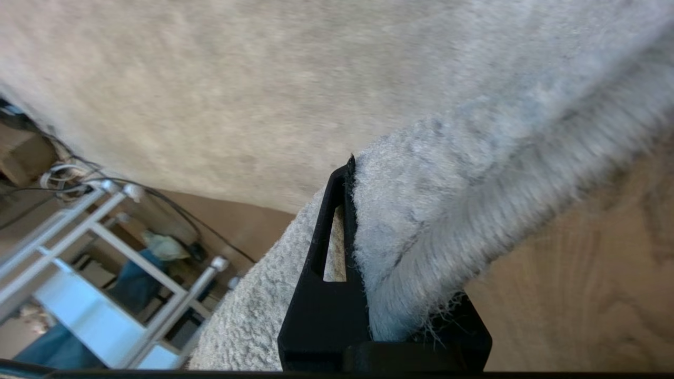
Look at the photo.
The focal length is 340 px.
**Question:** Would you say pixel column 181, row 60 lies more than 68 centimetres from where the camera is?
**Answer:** nope

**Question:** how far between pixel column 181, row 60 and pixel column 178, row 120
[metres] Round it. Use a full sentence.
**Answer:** The real-world distance between pixel column 181, row 60 and pixel column 178, row 120 is approximately 0.13 metres.

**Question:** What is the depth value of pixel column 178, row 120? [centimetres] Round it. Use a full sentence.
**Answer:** From the viewpoint of this photo, pixel column 178, row 120 is 49 centimetres away.

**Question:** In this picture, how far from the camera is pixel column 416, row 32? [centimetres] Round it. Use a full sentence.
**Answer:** The estimated depth of pixel column 416, row 32 from the camera is 23 centimetres.

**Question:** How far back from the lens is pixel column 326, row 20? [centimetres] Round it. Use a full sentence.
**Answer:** Measured from the camera, pixel column 326, row 20 is 25 centimetres away.

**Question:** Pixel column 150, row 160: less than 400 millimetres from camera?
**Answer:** nope

